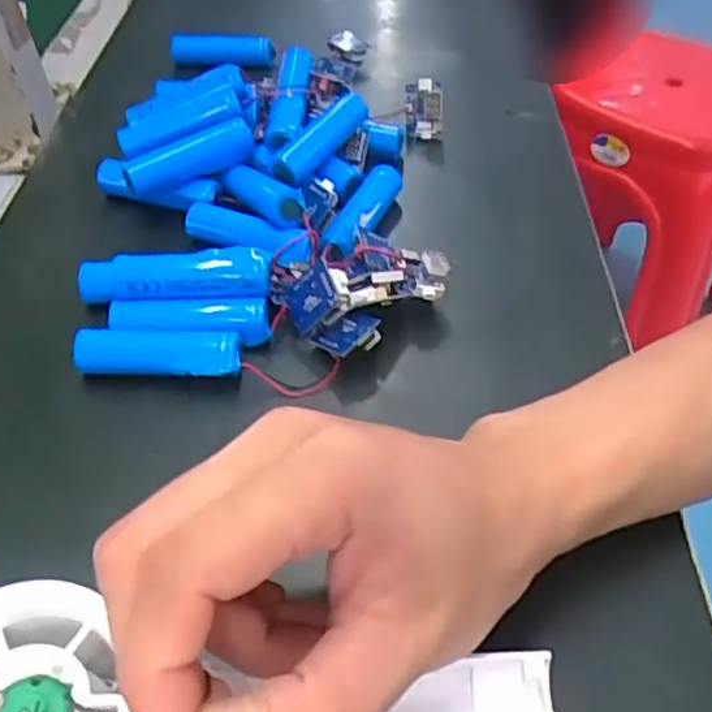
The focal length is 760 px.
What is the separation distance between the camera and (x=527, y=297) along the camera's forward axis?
346 millimetres

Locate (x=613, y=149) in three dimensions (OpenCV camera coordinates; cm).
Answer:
(34.5, -27.7, 101.2)

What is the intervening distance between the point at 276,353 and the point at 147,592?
0.588 feet

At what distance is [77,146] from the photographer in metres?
0.44

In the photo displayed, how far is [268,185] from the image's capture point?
35.9cm

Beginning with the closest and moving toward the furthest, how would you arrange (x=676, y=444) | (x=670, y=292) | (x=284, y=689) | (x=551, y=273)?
(x=284, y=689) < (x=676, y=444) < (x=551, y=273) < (x=670, y=292)

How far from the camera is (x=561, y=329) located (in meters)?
0.34

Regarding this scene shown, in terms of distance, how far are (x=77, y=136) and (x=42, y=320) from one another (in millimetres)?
157

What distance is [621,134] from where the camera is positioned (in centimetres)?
100.2

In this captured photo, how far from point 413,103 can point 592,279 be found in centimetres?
15.9

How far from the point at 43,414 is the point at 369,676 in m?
0.20

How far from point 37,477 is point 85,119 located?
264 mm

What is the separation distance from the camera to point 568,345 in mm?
334

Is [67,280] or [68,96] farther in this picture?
[68,96]

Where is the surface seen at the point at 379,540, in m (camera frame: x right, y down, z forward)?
(0.005, 0.042, 0.172)

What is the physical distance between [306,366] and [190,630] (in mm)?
180

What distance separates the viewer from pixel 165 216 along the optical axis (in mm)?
388

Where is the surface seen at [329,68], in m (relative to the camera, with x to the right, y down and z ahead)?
(-0.014, -0.160, 0.419)

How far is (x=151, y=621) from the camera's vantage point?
0.15 metres

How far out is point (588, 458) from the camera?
0.749ft

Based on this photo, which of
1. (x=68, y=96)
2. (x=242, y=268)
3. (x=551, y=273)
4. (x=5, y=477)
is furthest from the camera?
(x=68, y=96)

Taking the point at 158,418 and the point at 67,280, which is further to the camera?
the point at 67,280

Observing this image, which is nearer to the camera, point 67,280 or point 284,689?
point 284,689
